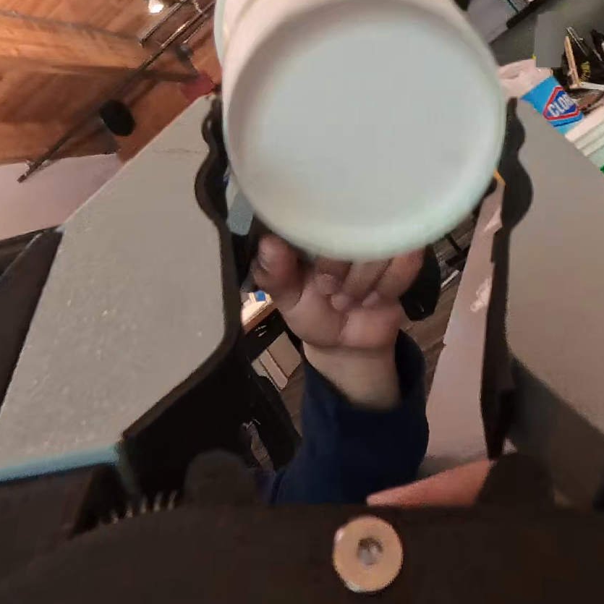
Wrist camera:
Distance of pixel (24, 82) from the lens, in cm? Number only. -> 468.4
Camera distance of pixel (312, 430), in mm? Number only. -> 403
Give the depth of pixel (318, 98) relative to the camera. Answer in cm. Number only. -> 11.0
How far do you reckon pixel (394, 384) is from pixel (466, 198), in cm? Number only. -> 26.4
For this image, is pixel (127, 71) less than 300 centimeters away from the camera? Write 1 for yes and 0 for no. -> 0
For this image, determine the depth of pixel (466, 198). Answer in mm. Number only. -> 124
